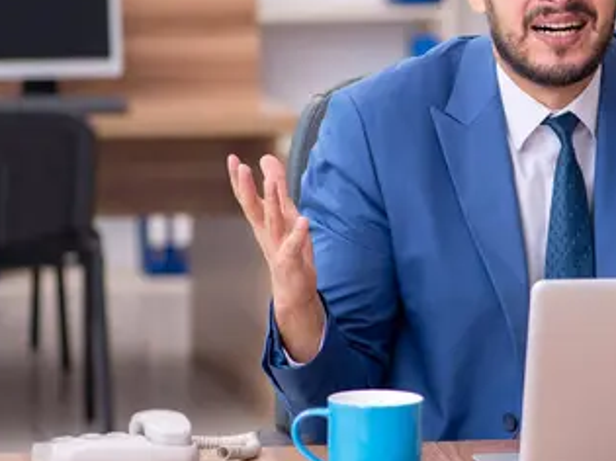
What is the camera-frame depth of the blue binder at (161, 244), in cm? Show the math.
Edges: (165, 214), (165, 275)
Physical size across the view: about 22.0 cm
Size in pixels = 275 - 214 = 61 px
Focal length: about 2080 px
Distance from the camera = focal length * physical size / size in pixels = 2080 * 22.0 / 61 = 750.2 cm
